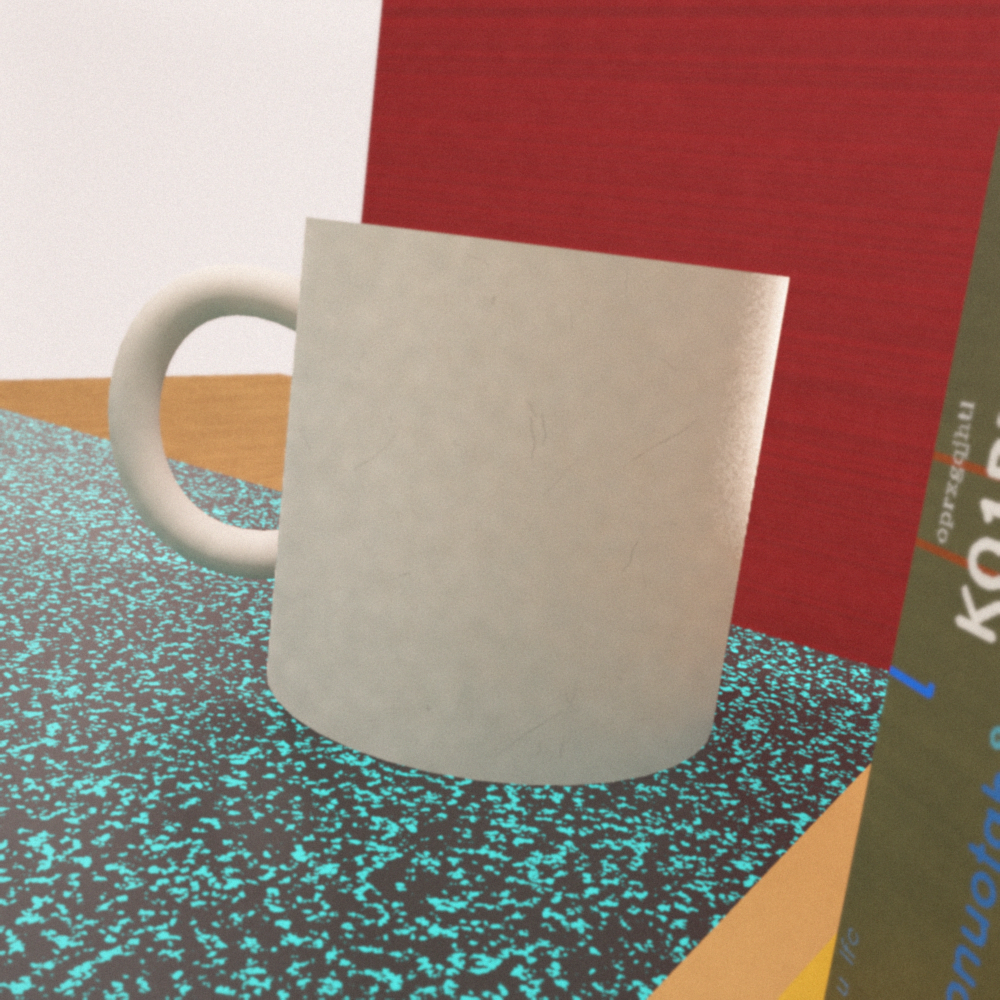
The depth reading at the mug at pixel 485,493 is 19.1 cm.
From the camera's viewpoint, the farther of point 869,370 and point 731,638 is point 869,370.
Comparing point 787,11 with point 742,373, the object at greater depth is point 787,11.
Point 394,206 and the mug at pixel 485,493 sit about 54.2 cm from each other.
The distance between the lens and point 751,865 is 18.3 cm.
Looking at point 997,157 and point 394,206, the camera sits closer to point 997,157.
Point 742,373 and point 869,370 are 37.8 cm apart.
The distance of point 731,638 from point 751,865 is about 11.7 cm.
